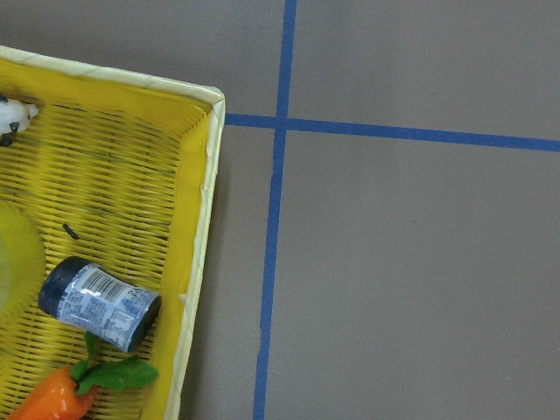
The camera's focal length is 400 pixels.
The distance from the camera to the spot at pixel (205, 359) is 35 centimeters.
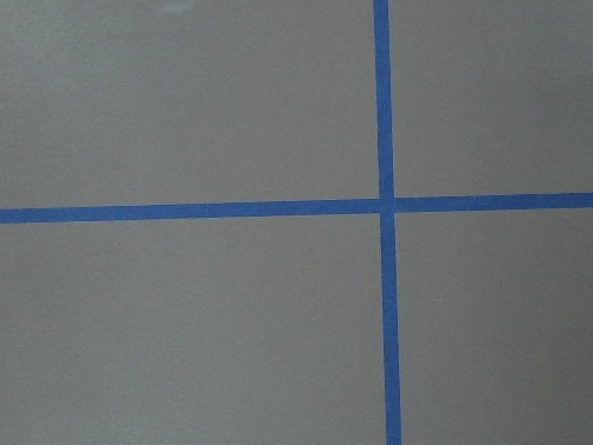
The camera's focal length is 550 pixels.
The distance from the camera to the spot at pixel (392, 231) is 37 centimeters.
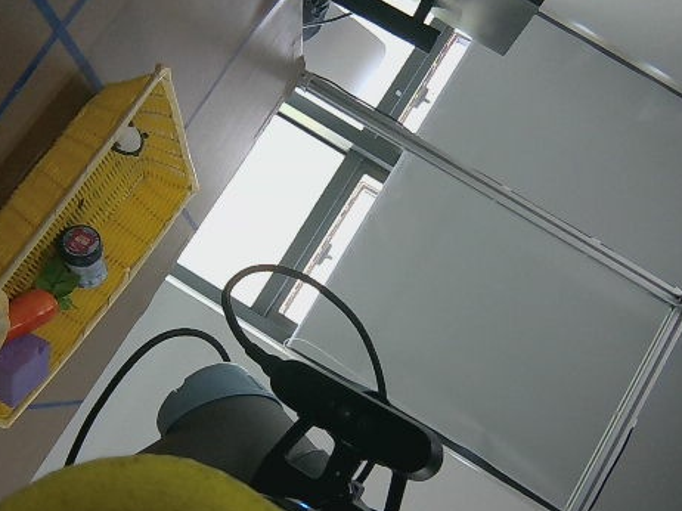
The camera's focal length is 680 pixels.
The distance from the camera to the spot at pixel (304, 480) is 34 centimeters.
